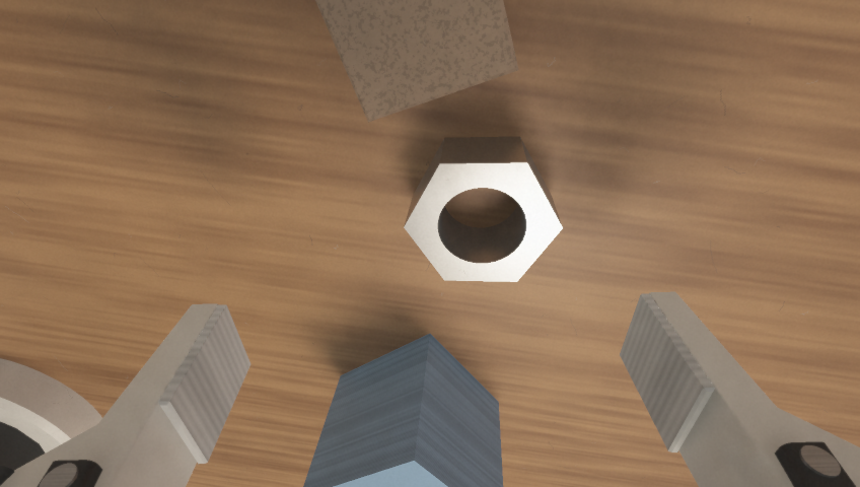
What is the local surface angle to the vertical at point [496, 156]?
0°

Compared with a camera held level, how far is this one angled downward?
56°

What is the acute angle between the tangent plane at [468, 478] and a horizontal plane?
90°

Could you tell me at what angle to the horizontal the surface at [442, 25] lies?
0°

